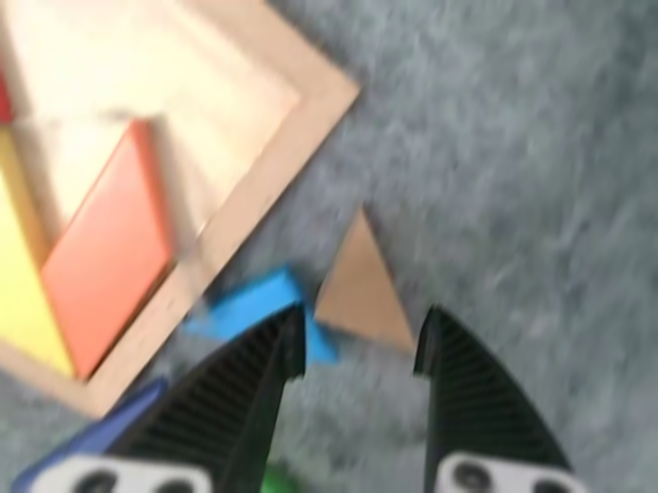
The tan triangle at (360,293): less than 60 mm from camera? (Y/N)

N

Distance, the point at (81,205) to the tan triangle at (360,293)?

Roughly 78 mm

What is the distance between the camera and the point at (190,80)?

Roughly 119 mm

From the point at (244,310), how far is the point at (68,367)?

Roughly 52 mm

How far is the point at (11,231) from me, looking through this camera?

Roughly 122 mm

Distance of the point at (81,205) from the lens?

Roughly 122 mm

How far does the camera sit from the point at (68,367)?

Roughly 135 mm

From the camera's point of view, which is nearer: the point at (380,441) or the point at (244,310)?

The point at (244,310)

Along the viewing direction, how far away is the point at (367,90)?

Roughly 124 mm

